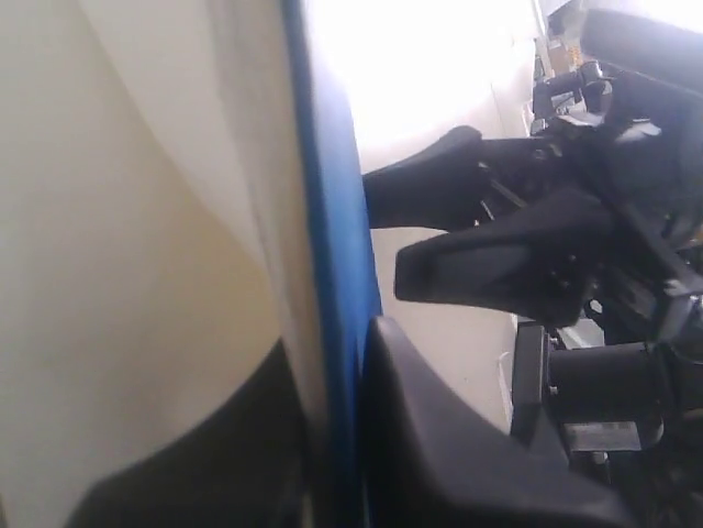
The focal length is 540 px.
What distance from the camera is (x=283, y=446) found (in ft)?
0.221

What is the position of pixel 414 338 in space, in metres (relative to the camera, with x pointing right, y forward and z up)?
(0.038, 0.314, -0.057)

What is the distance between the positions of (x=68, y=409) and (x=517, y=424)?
16.36 inches

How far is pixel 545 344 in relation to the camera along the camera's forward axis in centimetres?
53.3

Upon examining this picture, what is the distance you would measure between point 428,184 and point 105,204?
143mm

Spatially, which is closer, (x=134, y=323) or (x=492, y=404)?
(x=134, y=323)

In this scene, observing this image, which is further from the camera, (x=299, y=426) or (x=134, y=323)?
(x=134, y=323)

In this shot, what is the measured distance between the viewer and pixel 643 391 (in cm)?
47.0

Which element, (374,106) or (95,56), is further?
(374,106)

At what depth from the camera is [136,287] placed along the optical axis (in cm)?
14.7

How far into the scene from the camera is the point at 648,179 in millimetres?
194

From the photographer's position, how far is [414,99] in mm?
414

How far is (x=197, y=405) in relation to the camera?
0.513ft

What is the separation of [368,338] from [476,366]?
0.325 m

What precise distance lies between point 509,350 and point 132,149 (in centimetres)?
43.8

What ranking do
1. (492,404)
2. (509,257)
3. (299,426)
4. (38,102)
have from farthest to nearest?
(492,404)
(509,257)
(38,102)
(299,426)

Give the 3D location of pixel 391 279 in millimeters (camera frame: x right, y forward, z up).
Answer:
(23, 300, -22)

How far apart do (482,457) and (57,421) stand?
0.324ft

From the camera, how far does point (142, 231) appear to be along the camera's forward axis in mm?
151

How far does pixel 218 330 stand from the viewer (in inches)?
6.65

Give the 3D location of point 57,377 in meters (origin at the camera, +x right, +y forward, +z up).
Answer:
(-0.066, 0.124, -0.031)

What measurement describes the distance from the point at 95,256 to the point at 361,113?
0.207 meters

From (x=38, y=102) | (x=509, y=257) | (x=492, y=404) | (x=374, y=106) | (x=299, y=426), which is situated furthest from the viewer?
(x=492, y=404)
